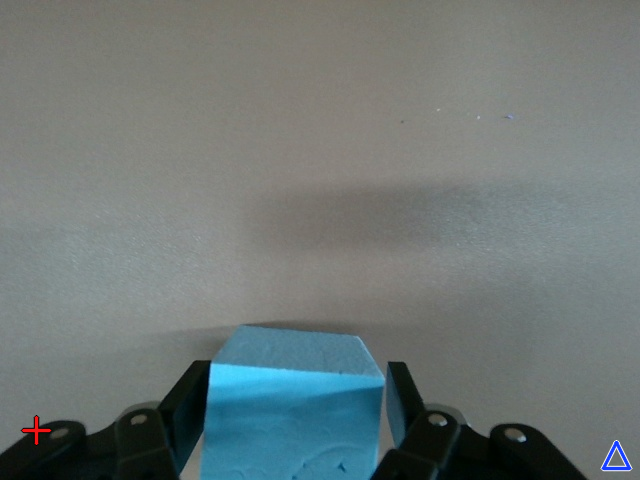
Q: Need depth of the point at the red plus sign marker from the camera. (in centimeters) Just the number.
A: 10.3
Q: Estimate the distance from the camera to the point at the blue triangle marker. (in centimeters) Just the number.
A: 20.0
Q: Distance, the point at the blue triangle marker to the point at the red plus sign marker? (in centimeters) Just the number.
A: 25.5
